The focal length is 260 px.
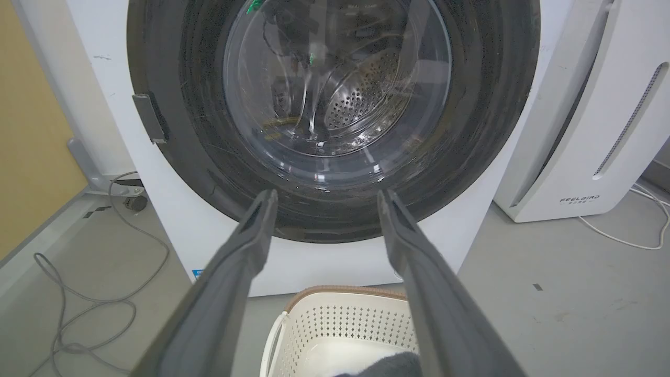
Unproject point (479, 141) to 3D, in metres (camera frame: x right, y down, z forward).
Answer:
(0.211, -0.057, 0.366)

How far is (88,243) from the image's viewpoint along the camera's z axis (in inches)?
30.35

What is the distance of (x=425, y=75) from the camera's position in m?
0.37

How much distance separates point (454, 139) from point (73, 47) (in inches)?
41.56

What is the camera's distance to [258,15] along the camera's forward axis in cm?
30.9

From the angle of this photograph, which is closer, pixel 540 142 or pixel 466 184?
pixel 466 184

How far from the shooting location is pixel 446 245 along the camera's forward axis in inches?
21.65

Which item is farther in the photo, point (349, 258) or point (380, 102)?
point (349, 258)

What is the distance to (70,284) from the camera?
648 mm

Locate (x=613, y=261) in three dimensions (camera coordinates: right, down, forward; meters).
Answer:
(0.805, 0.232, 0.685)

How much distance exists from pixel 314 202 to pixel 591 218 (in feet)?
3.29

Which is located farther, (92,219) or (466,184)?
(92,219)

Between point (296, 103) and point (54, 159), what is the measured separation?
893 millimetres

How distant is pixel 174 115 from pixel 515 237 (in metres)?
0.92

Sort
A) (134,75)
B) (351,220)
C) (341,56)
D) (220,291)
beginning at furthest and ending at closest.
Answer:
(351,220)
(341,56)
(134,75)
(220,291)

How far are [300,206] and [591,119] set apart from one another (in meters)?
0.72

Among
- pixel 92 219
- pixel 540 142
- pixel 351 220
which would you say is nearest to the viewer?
pixel 351 220

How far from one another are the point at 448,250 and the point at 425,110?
32.5cm

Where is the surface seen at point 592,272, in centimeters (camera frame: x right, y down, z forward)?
(70.8, 25.1, 66.0)

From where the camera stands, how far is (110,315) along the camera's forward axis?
0.58m

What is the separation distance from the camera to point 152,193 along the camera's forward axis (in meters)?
0.41

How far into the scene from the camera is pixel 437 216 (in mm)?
496

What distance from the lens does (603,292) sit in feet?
2.00
